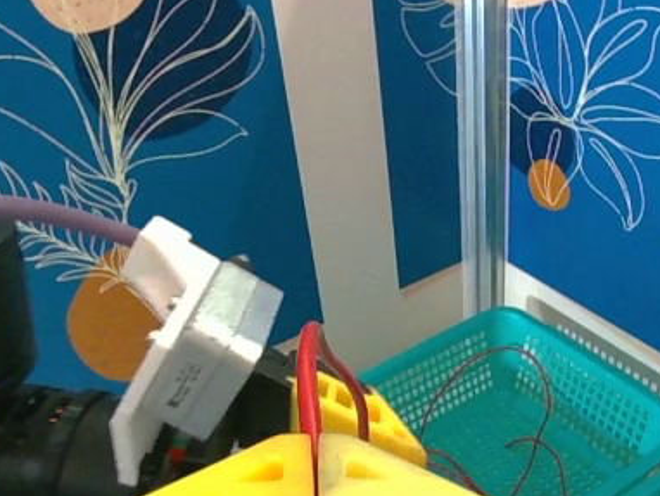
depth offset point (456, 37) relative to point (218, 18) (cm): 13.6
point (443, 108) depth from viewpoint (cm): 77.0
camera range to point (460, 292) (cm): 91.1
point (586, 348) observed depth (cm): 75.6
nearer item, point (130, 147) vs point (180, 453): point (180, 453)
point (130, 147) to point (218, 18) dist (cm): 14.1
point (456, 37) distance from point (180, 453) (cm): 61.4
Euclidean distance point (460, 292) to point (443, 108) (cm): 26.4
